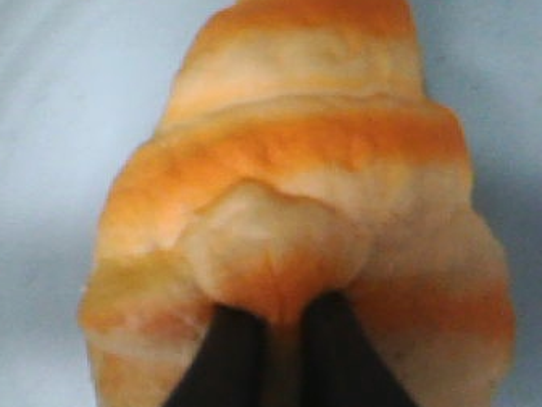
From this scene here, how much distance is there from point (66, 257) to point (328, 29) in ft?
0.27

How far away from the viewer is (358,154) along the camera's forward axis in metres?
0.11

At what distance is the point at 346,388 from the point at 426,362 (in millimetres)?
34

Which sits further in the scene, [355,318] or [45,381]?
[45,381]

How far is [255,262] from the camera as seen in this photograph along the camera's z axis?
0.10 metres

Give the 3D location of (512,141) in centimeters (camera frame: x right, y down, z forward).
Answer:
(5.6, -1.4, 18.1)

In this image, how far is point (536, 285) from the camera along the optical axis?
0.18 metres

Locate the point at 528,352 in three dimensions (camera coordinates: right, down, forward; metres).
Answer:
(0.059, 0.034, 0.184)

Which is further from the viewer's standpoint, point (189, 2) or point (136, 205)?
point (189, 2)

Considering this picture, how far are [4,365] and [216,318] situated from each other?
0.08m

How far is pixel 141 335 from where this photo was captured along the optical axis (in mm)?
112

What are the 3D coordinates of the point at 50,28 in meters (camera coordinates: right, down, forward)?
(-0.046, -0.036, 0.163)

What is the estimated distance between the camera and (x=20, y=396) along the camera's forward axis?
6.73 inches

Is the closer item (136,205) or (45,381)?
(136,205)

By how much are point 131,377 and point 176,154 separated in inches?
1.27

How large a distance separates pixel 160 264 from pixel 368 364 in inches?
1.38

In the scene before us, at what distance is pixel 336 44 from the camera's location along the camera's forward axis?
121 millimetres

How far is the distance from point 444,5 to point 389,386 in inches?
4.40

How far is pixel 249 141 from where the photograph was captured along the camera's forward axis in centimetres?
11.3

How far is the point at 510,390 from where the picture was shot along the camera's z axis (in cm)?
18.4

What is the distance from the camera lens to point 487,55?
0.585ft
